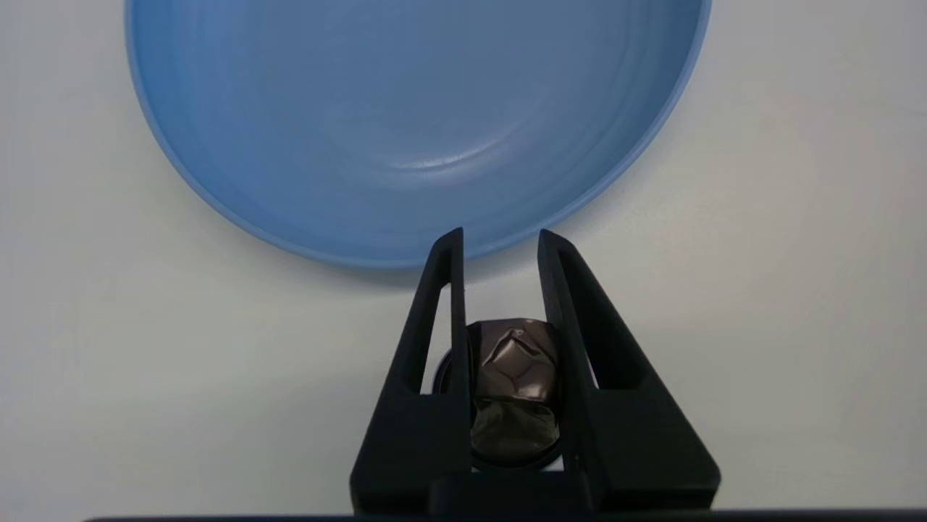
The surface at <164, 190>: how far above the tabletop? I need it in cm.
0.0
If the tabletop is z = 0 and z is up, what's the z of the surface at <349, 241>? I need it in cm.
1.6
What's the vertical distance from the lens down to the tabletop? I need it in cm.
17.0
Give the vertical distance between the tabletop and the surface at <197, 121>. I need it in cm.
1.7
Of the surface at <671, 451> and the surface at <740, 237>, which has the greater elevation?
surface at <671, 451>
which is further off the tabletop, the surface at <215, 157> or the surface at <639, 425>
surface at <639, 425>
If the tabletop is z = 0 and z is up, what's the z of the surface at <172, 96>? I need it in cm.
2.2
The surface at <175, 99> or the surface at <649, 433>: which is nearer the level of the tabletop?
surface at <175, 99>
